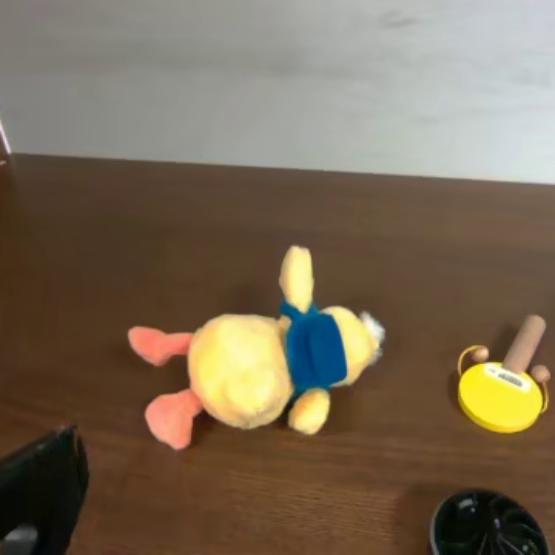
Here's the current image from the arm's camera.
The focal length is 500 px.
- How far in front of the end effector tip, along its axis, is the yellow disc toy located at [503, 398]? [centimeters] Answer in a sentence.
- The forward offset of the yellow disc toy located at [503, 398] from the gripper's fingertips along the gripper's pointing direction is 17.6 cm.
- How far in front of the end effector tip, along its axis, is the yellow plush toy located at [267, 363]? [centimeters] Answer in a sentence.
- The forward offset of the yellow plush toy located at [267, 363] from the gripper's fingertips along the gripper's pointing direction is 16.1 cm.
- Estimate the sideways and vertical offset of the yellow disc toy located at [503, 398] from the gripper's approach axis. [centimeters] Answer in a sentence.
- The in-plane displacement from the gripper axis to the yellow disc toy located at [503, 398] amounts to 11.1 cm to the right and 13.1 cm down.
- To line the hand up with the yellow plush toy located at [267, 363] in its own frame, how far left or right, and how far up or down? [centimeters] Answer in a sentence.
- The sideways and vertical offset from the gripper's axis to the yellow plush toy located at [267, 363] is 3.2 cm to the left and 9.4 cm down.
